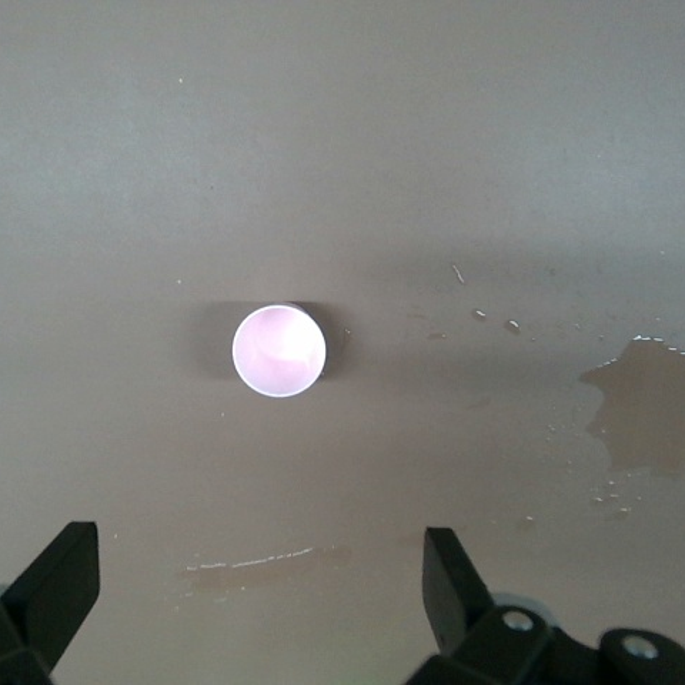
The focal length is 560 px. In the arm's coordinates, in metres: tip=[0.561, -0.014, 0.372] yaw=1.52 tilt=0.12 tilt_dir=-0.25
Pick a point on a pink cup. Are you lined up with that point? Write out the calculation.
Pink cup: pixel (278, 343)
Going straight down, the gripper lands at: (295, 335)
Error right in the picture ≈ -0.015 m
Error up in the picture ≈ -0.007 m
Picture right, in the arm's axes = (cos(yaw), sin(yaw)) = (cos(1.52), sin(1.52)) = (0.051, 0.999)
Picture up, in the arm's axes = (-sin(yaw), cos(yaw)) = (-0.999, 0.051)
Move = error right · picture right + error up · picture up = -0.015 · (0.051, 0.999) + (-0.007) · (-0.999, 0.051) = (0.006, -0.015) m
New position = tip + move = (0.561, -0.014) + (0.006, -0.015) = (0.567, -0.029) m
Length of the move = √(0.006² + (-0.015)²) = 0.016 m
Lined up (within 0.02 m)? 0.016 < 0.02, so yes
